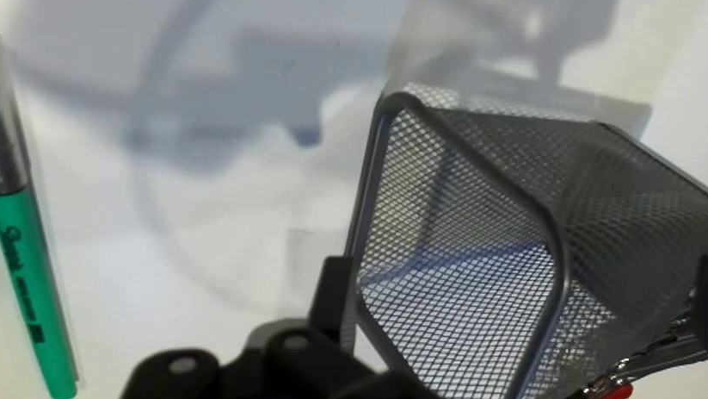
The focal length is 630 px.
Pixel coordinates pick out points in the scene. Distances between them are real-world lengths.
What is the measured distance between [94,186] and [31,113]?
29 mm

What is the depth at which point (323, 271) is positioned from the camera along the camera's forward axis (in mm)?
145

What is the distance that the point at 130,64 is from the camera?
0.607 ft

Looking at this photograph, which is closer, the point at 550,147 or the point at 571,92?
the point at 550,147

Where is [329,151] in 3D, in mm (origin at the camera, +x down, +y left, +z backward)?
(-17, 8, -224)

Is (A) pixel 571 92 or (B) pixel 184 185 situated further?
(A) pixel 571 92

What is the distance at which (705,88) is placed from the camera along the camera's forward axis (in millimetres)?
270

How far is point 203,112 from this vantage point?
0.200m

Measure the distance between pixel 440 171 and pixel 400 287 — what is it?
0.055 m

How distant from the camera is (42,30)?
17.3cm

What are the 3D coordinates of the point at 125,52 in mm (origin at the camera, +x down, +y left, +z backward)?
(-41, 63, -183)

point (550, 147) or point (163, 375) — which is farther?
point (550, 147)

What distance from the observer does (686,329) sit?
1.192ft

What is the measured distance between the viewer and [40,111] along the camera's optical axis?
0.184 meters

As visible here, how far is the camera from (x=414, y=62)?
21.5 centimetres

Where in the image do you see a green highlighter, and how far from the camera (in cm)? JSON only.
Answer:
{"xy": [27, 274], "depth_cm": 20.1}

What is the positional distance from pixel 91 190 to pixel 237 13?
7.2cm

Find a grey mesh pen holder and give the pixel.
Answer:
(470,308)

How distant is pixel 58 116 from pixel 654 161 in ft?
0.658
